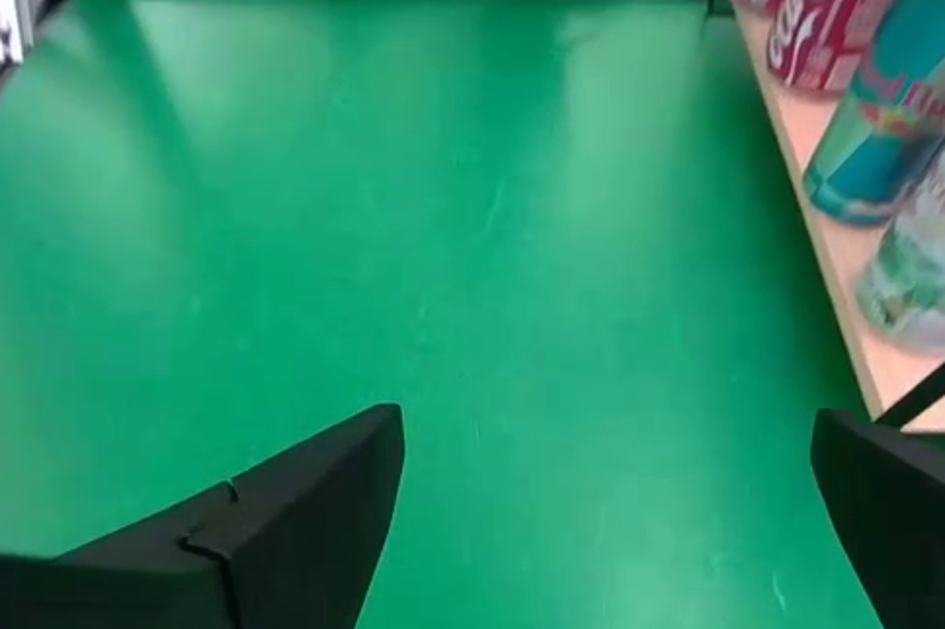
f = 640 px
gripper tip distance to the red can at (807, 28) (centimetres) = 35.9
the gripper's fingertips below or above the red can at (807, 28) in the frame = below
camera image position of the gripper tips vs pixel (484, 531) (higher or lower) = higher
